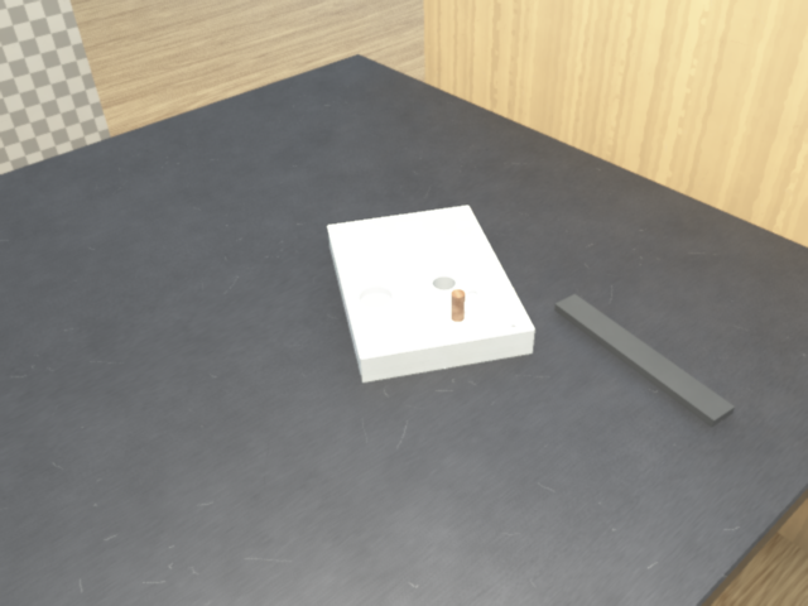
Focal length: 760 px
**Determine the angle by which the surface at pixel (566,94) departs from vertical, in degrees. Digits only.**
0

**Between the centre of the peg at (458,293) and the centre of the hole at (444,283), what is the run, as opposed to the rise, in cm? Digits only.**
5

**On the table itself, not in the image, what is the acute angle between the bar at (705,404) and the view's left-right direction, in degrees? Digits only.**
56

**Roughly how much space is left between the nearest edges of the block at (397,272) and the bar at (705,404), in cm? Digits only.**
4

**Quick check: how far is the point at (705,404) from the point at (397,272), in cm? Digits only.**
30

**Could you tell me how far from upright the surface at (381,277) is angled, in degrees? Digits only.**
90

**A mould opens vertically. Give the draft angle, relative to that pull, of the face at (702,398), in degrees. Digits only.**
90

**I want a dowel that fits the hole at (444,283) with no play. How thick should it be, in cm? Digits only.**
2

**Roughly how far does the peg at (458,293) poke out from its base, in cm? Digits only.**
3

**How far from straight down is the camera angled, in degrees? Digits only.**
51

